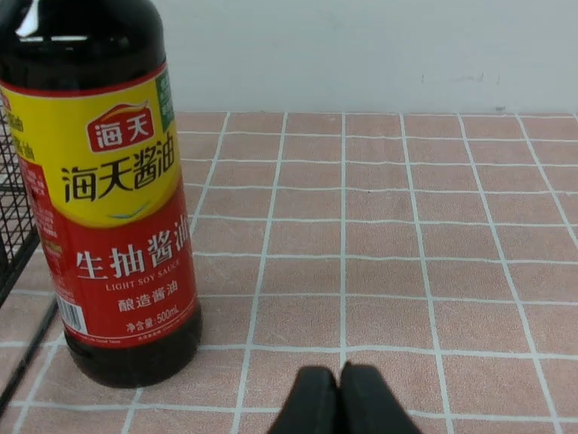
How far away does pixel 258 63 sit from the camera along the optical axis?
603mm

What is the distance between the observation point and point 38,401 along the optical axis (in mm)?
323

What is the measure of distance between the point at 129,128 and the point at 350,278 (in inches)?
7.65

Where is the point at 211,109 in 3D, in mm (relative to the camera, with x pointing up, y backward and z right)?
(98, -628, -70)

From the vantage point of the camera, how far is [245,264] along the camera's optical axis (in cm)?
41.2

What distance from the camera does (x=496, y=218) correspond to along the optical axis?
0.452 meters

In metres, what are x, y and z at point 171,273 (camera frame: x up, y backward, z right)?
(-0.024, -0.294, -0.050)

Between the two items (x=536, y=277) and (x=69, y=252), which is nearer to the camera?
(x=69, y=252)

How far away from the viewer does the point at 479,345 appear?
0.352 metres

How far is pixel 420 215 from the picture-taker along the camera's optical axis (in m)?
0.456

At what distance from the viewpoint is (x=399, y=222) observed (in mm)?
447

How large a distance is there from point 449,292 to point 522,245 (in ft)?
0.235

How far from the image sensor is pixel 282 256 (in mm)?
418

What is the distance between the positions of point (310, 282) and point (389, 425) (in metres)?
0.307

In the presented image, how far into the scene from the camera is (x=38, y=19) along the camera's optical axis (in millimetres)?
220

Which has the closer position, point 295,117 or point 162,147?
point 162,147

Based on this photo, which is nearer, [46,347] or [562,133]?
[46,347]

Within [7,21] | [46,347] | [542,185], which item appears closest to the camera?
[7,21]

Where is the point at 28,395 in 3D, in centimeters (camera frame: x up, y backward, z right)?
(-8.4, -32.6, -12.2)

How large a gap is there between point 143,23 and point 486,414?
0.737 feet

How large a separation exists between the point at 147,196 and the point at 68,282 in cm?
5.2

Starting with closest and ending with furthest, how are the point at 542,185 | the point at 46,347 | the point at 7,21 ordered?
the point at 7,21 → the point at 46,347 → the point at 542,185

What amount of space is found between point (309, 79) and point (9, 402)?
0.385 m
